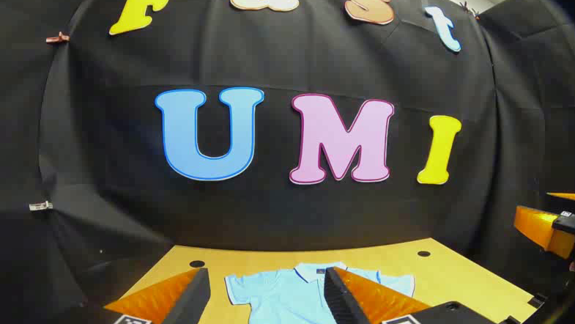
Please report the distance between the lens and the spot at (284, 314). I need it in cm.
About 45.5 cm
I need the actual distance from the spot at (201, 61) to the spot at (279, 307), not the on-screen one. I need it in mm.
About 844 mm
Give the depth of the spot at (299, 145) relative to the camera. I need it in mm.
About 725 mm
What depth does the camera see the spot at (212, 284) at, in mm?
About 563 mm
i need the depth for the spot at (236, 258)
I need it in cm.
About 74.8 cm
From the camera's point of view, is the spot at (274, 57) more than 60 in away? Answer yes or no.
No
